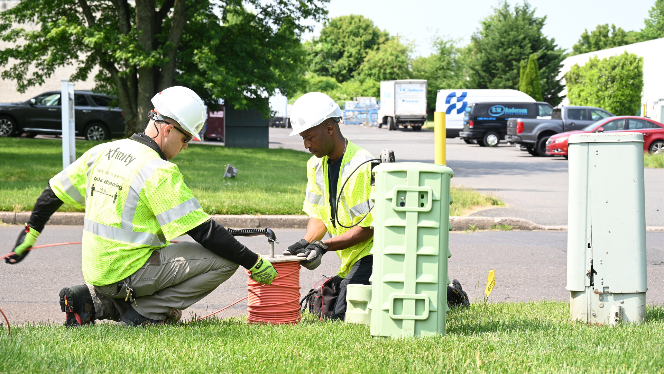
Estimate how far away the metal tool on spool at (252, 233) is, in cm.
397.9
